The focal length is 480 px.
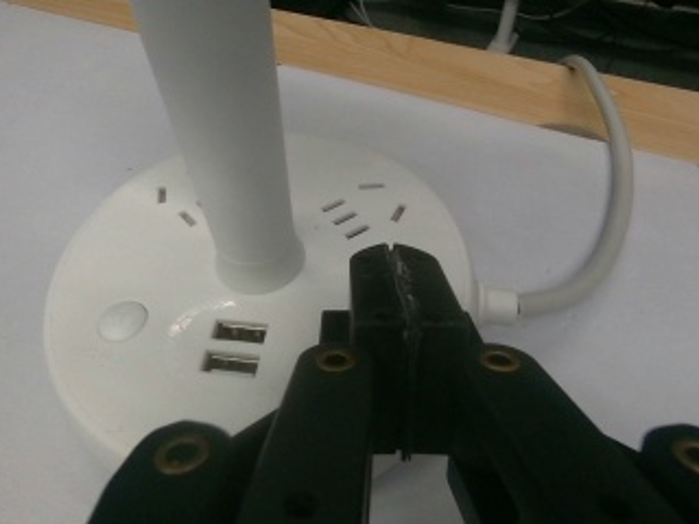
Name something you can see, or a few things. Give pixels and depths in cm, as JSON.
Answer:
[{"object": "stem", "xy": [217, 132], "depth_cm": 8.8}, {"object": "round button", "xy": [121, 322], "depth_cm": 11.9}]

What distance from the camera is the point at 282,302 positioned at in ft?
0.399

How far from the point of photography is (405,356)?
7.7 centimetres

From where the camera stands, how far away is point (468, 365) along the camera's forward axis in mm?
72

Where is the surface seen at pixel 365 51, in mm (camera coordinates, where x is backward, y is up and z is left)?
(-304, 135, -10)

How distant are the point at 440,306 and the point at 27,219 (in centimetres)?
17.5

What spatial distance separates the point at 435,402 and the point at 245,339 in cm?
5.5

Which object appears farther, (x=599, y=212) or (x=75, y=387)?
(x=599, y=212)

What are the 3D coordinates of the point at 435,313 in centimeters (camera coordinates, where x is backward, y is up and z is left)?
(-7.9, -0.9, -1.4)

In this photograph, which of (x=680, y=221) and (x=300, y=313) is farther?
(x=680, y=221)

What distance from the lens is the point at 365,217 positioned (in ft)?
0.462

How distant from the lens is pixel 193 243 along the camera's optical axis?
134 millimetres

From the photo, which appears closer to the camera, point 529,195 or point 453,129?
point 529,195

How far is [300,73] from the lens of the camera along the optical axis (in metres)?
0.247

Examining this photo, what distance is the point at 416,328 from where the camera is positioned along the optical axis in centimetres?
7.6

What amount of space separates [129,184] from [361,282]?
0.322ft

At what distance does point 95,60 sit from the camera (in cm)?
25.8

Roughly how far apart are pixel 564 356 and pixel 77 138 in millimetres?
219
